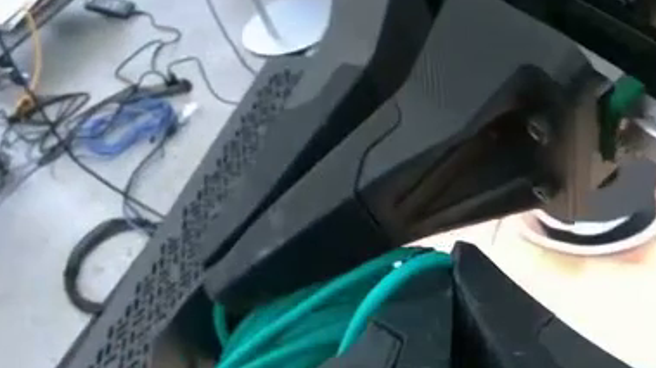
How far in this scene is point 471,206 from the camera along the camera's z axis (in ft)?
0.39

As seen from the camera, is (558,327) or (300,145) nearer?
(558,327)

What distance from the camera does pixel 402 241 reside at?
0.380 feet

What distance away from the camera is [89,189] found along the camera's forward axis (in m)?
1.81

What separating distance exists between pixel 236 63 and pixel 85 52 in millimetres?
793

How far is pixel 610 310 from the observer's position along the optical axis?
273mm

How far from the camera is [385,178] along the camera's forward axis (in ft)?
0.34

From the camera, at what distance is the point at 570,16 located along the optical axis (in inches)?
4.14

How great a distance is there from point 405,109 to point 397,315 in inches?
1.73

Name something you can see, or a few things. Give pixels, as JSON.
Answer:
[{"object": "teal-green cord", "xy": [334, 313]}]

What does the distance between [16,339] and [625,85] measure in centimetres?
169.3

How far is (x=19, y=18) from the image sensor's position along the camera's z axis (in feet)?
7.90

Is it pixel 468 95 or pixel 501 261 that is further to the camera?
pixel 501 261

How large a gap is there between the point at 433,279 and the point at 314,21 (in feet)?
6.37

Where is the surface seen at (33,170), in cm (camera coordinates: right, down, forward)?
(-96.5, -4.7, 198.5)

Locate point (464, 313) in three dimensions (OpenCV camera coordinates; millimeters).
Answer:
(20, 19, 80)

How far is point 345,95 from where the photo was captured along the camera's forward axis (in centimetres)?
11.2

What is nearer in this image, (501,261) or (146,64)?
(501,261)
